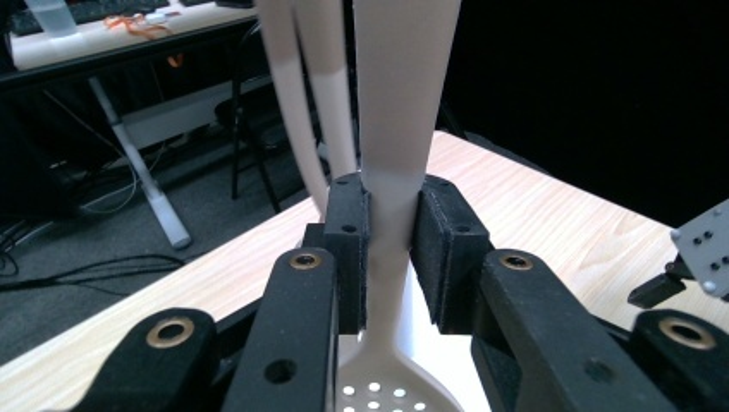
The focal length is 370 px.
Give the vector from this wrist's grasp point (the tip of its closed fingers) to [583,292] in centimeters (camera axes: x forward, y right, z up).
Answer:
(29.7, 23.2, -9.3)

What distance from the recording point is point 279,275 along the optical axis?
70mm

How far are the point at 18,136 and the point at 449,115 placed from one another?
1476 millimetres

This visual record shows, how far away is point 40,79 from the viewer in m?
0.77

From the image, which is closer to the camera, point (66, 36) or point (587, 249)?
point (587, 249)

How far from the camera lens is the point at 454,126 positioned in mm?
1517

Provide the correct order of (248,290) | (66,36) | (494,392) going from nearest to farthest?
(494,392)
(248,290)
(66,36)

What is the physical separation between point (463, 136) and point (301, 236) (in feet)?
3.82

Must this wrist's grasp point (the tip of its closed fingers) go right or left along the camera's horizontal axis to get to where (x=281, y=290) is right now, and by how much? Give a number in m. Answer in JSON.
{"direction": "left", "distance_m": 0.024}

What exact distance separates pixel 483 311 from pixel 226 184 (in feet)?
5.74

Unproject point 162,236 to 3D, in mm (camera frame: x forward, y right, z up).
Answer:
(1461, -792, -117)

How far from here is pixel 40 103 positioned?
1491 millimetres

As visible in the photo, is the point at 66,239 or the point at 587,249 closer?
the point at 587,249

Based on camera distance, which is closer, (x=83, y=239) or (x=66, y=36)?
(x=66, y=36)

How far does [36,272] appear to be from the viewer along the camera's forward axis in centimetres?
135.1

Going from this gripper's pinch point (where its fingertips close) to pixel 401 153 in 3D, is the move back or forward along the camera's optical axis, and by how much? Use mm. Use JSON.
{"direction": "back", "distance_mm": 22}

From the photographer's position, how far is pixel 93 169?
1.76m

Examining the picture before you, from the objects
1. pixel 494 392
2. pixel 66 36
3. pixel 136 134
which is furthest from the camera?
pixel 136 134

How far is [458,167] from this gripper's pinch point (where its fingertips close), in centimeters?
51.9

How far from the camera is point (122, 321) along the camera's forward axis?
419mm

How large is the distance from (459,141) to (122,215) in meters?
1.50

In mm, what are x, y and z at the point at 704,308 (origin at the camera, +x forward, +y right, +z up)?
(384, 352, -106)

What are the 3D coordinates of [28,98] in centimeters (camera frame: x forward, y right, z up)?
(146.3, -132.5, 42.6)

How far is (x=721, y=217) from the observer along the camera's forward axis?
241 mm

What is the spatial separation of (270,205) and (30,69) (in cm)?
89.4

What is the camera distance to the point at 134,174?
173.2cm
